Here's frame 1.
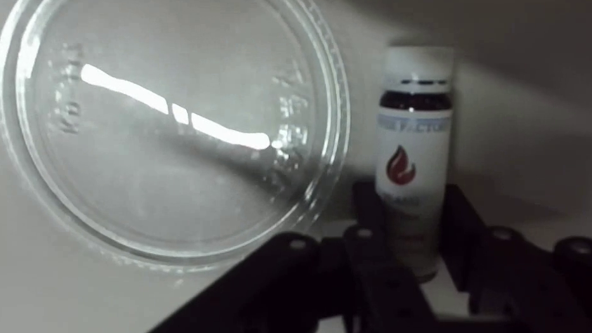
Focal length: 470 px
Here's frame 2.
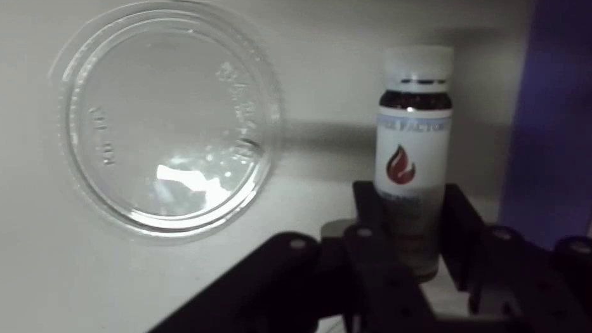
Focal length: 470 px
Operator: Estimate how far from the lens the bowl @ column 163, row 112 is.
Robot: It's about 0.25m away.
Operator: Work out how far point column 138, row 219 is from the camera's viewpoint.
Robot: Looks like 0.26m.
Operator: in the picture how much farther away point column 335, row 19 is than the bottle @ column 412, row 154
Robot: Depth difference is 0.08m.
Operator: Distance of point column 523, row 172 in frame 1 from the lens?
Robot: Somewhere near 0.17m.
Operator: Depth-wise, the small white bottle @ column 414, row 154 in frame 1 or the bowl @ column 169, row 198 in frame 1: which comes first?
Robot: The small white bottle sits closer.
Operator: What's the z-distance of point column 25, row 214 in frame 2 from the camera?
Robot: It's roughly 0.26m from the lens.
